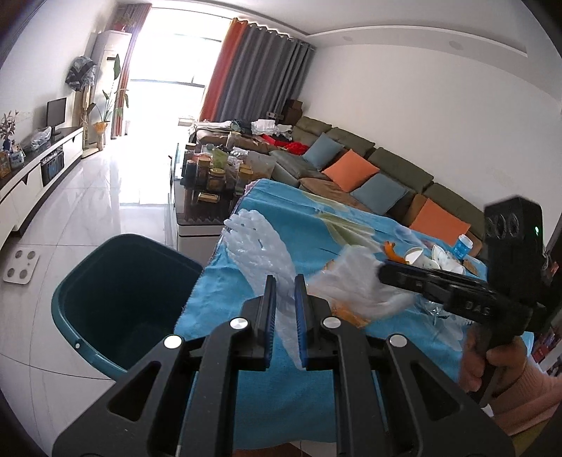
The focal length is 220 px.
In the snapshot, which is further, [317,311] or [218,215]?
[218,215]

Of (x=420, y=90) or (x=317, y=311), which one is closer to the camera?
(x=317, y=311)

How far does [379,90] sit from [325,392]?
9.684 ft

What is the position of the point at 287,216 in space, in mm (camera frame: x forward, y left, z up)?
(349, -6, 17)

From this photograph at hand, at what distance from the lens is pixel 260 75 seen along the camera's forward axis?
3034mm

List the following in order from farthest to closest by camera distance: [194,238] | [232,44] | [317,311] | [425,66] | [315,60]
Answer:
[315,60] → [232,44] → [425,66] → [194,238] → [317,311]

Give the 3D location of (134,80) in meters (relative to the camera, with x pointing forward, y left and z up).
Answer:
(2.330, 2.494, 2.448)

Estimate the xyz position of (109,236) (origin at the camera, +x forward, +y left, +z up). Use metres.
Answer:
(1.056, 1.119, -0.063)

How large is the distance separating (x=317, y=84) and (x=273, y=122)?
1126 mm

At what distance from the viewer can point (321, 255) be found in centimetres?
30.1

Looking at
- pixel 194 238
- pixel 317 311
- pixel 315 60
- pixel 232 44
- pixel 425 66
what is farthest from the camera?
pixel 315 60

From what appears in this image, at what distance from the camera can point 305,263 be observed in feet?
0.903

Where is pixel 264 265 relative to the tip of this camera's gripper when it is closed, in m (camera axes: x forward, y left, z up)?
(0.003, 0.012, 0.011)

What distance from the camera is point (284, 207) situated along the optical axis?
1.203 ft

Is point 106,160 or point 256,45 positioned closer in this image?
point 106,160

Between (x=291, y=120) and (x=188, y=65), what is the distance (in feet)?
6.913

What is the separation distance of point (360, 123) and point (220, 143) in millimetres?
1737

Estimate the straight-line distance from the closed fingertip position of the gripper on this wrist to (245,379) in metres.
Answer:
0.088

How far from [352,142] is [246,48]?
240.4 cm

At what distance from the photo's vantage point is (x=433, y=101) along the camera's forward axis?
5.140 feet

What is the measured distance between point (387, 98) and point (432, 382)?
111.17 inches

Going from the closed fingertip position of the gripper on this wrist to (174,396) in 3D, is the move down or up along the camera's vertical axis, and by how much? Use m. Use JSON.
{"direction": "down", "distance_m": 0.019}

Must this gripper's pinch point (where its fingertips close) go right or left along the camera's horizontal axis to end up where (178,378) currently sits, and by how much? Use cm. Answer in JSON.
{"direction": "left", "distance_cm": 3.6}

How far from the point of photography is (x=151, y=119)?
2.961 metres

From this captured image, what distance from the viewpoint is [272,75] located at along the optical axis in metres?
3.109

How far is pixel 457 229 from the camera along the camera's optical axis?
1238 mm

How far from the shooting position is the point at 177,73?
2662 mm
